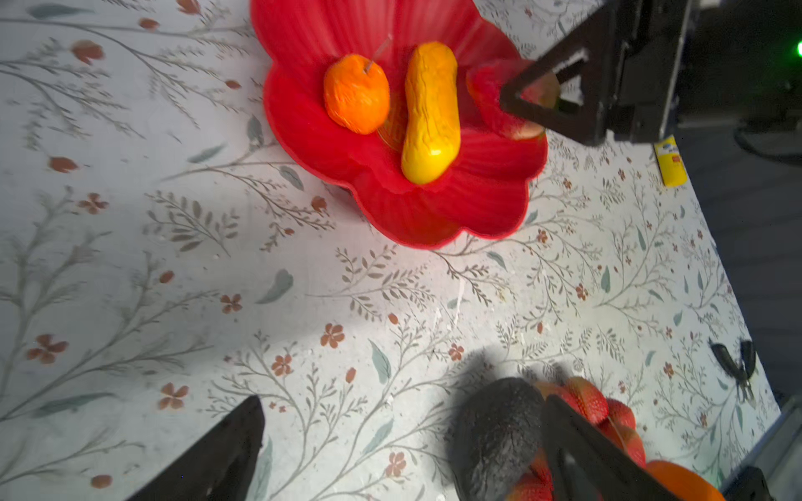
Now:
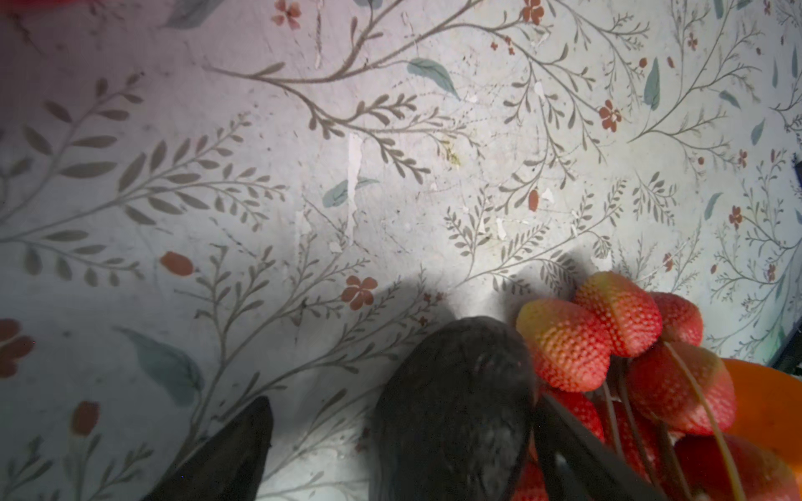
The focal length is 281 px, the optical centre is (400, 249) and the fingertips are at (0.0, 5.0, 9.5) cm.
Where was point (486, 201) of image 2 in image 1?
[516, 322]
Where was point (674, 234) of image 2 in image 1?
[624, 369]
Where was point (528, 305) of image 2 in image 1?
[536, 383]
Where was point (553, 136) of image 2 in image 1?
[551, 296]
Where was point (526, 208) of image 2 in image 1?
[536, 331]
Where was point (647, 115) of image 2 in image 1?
[603, 295]
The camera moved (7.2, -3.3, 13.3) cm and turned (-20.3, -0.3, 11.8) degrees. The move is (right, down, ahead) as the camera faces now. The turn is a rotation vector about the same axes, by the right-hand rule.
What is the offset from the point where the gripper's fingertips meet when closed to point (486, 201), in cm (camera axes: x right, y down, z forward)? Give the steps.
Same point in image 1: (516, 322)
Lens distortion: small
Without the rotation = (516, 322) rotated by (20.3, 0.3, -11.8) degrees = (518, 196)
Parallax in x = 518 − 486 = 32 px
Pixels from centre = 518 − 400 = 118 px
Depth = (focal length × move right − pixels from centre × move ahead) / parallax = (281 × 7.2 − 118 × 13.3) / 32 = (2023.2 − 1569.4) / 32 = 453.8 / 32 = 14.2 cm
Right of the camera ≈ 4.3 cm
Down from the camera ≈ -2.2 cm
Offset = (right, down, depth) − fingertips = (4.3, -2.2, 14.2) − (0.0, 5.0, 9.5) = (4.3, -7.2, 4.7) cm
Between the fingers? no
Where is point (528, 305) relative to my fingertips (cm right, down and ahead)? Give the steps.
Same point in image 1: (536, 383)
Lens distortion: small, but non-square pixels can throw off triangulation
Depth ≈ 13.4 cm
Right of the camera ≈ 6.1 cm
Down from the camera ≈ 2.5 cm
Offset = (right, down, depth) − fingertips = (6.1, 2.5, 13.4) − (0.0, 5.0, 9.5) = (6.1, -2.5, 3.9) cm
Between the fingers? no
